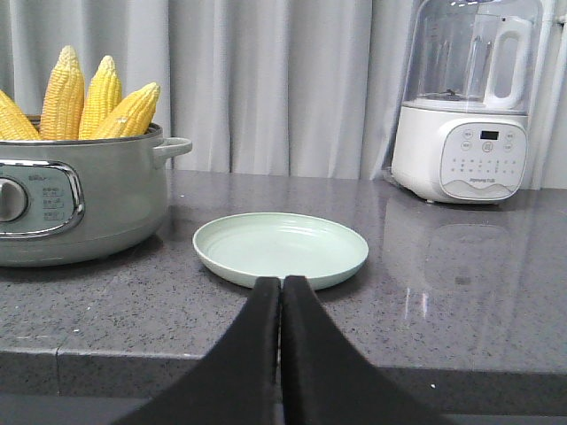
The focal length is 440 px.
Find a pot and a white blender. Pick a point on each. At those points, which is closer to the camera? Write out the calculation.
Pot: pixel (81, 199), depth ≈ 42.9 cm
White blender: pixel (462, 139), depth ≈ 73.0 cm
Compare the depths: 42.9 < 73.0
Closer to the camera: pot
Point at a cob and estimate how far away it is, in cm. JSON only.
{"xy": [16, 127], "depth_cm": 51.5}
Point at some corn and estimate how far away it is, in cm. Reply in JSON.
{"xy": [64, 99], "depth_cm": 56.4}
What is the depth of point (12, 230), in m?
0.41
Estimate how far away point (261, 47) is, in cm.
89.3
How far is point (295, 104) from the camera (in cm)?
92.6
